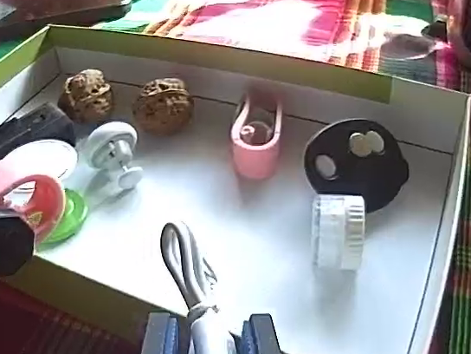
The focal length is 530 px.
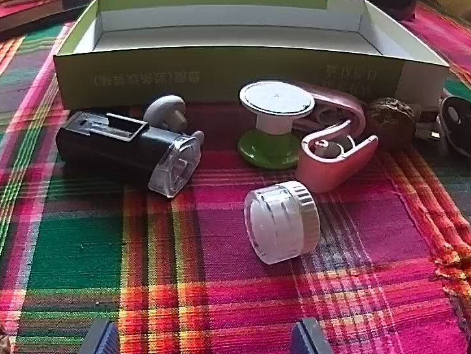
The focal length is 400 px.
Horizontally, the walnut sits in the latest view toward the right.
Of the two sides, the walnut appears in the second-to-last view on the left.
